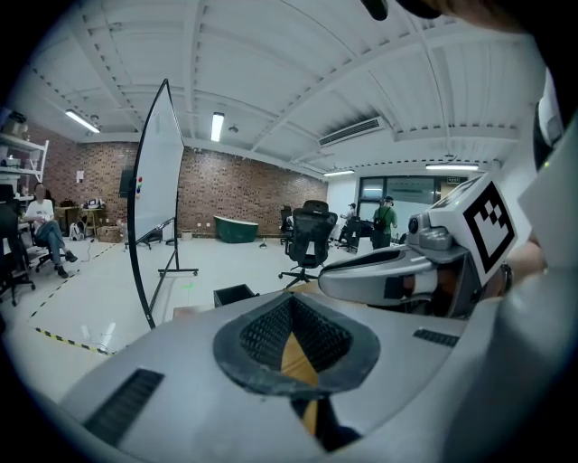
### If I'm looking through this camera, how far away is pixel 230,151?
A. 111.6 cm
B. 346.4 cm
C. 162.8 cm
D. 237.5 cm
B.

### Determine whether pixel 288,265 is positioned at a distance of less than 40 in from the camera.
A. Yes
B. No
B.

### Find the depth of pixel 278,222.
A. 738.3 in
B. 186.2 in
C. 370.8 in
B.

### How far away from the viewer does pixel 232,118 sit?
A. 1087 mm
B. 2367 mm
B.

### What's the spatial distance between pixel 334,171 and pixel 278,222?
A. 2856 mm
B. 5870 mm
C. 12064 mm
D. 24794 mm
A.

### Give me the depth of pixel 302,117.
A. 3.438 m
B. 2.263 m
B.

